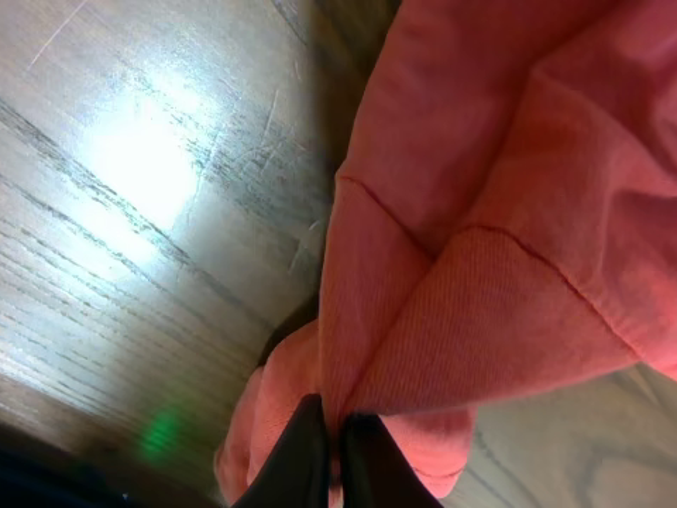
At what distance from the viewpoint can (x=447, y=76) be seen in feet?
0.397

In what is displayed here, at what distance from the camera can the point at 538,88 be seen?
0.122 metres

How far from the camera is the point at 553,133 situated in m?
0.123

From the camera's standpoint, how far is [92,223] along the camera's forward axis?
5.56 inches

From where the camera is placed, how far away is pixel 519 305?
0.125m

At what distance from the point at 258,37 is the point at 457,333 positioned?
0.091 metres

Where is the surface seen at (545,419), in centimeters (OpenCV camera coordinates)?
(9.3, 7.5, 20.6)

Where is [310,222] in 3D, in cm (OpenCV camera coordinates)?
(-0.9, -1.0, 14.6)

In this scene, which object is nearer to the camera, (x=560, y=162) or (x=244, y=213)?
(x=560, y=162)

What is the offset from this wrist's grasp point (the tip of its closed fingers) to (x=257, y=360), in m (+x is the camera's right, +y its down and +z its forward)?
(-0.029, 0.007, 0.080)

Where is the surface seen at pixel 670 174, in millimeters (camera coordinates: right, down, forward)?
(93, -22, 128)

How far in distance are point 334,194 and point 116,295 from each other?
8.3 centimetres

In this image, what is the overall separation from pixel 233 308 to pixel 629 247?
0.127 m

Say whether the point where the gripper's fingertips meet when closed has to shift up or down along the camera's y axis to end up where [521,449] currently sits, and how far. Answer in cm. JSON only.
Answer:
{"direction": "down", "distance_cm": 5.9}

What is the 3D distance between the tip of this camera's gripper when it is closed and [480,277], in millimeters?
54

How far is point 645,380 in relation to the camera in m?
0.197

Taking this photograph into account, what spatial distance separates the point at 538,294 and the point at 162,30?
12.1 centimetres

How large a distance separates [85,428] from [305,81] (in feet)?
0.547

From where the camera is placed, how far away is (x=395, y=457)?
0.219 ft

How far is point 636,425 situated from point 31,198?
0.861 ft

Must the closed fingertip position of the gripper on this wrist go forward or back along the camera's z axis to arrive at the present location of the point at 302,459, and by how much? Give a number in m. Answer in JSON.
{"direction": "back", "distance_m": 0.029}

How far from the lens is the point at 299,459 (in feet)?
0.216

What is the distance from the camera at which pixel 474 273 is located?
0.395ft

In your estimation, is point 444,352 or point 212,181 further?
point 212,181
